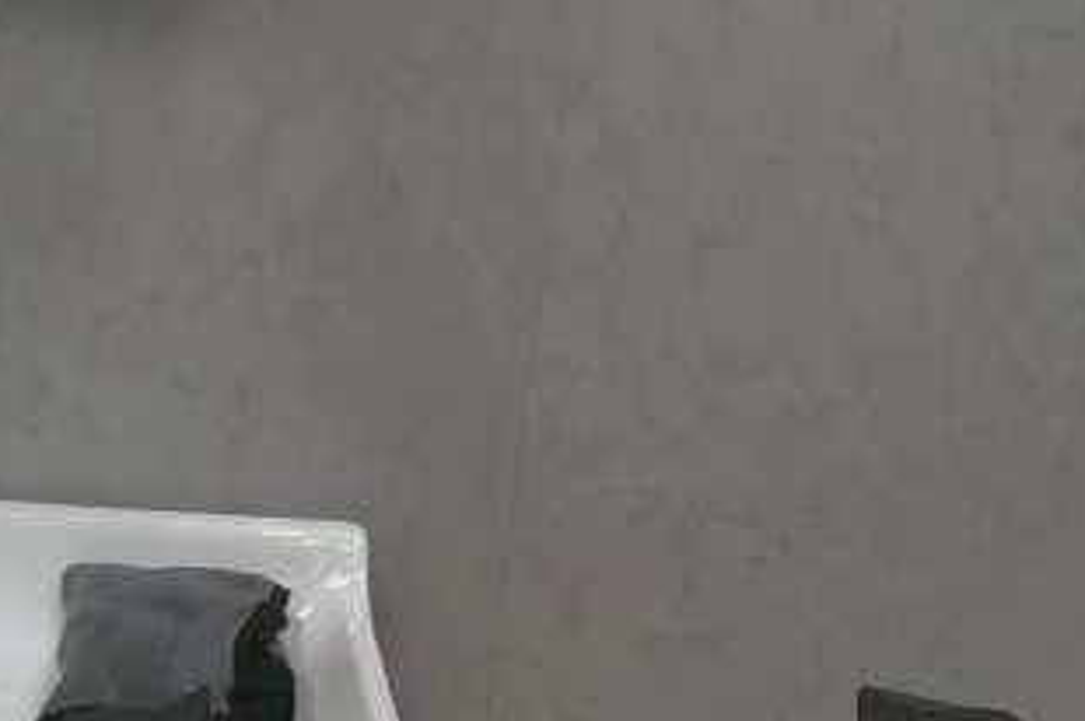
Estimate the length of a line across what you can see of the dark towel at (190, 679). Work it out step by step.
True size ≈ 10.0 cm
Edges: (62, 665), (291, 691)
Size in the image = sqrt((291 - 62)^2 + (691 - 665)^2) = 230 px
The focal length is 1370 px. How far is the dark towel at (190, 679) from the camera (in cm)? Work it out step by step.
Distance from the camera = focal length * true size / size in the image = 1370 * 10.0 / 230 = 59.6 cm
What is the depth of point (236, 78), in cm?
68.5
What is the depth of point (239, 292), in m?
0.710
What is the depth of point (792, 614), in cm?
81.2
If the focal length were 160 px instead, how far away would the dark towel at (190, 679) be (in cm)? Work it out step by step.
Distance from the camera = focal length * true size / size in the image = 160 * 10.0 / 230 = 7.0 cm
